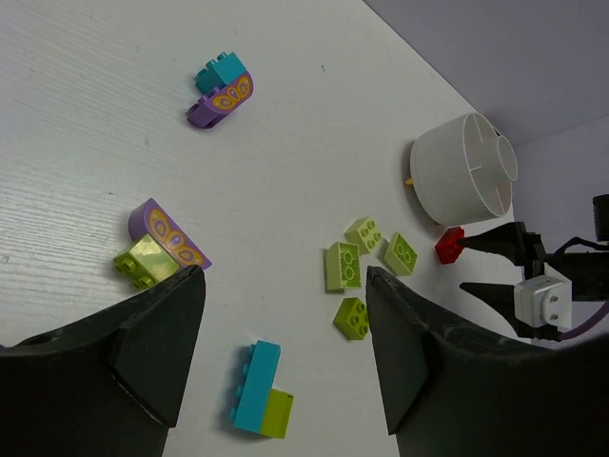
I want to know how far the point at (120, 158) is from the camera.
A. 5 inches
B. 11 inches
B

Which of the point at (437, 286) and the point at (199, 412) is at the greater distance from the camera?
A. the point at (437, 286)
B. the point at (199, 412)
A

Find the distance between the point at (570, 123) and the camera.
A. 7 inches
B. 15 inches
C. 32 inches
C

If I'm looking through this camera, how far away is the point at (555, 105)?
A. 30 inches
B. 17 inches
C. 52 inches
A

How far is the point at (150, 180) from me, looking through this camera?
A. 11 inches
B. 7 inches
A

How far is the point at (555, 105) located from the point at (570, 123)?
A. 5 inches
B. 2 inches
C. 3 inches
D. 4 inches
D

